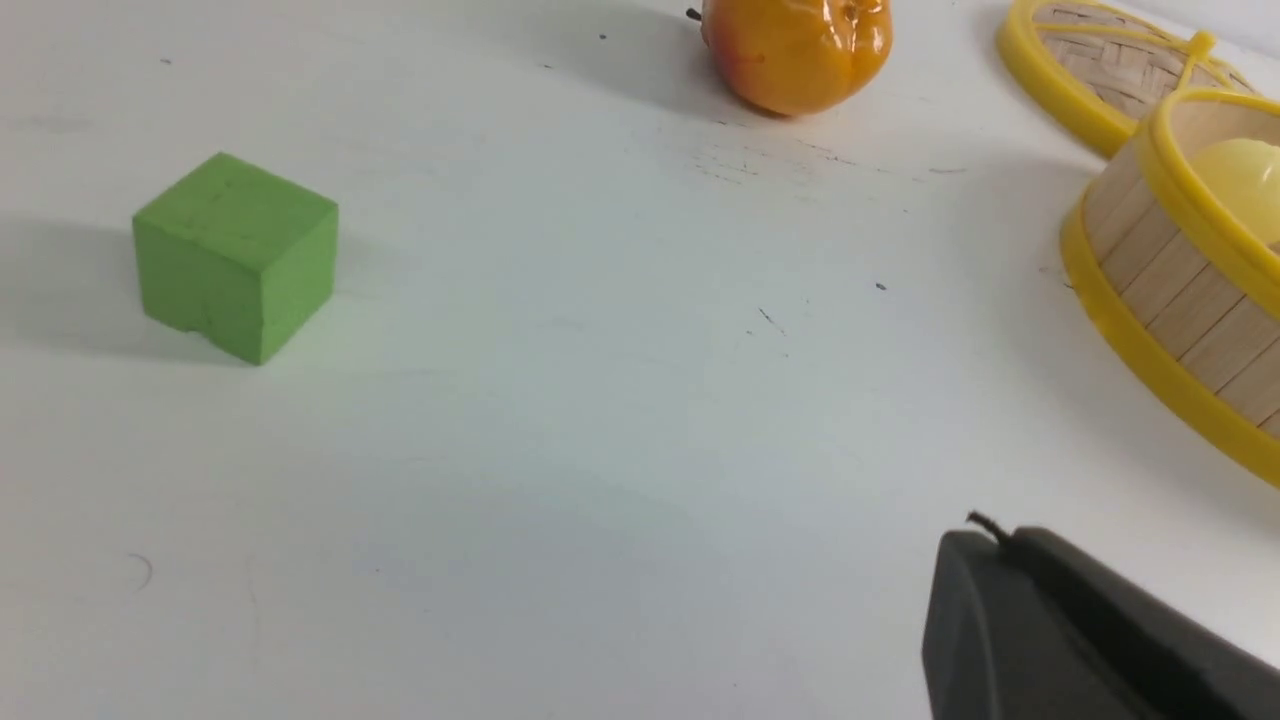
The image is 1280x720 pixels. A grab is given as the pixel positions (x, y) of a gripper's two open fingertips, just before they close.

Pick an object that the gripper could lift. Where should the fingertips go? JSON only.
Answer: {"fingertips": [[122, 255], [361, 312]]}

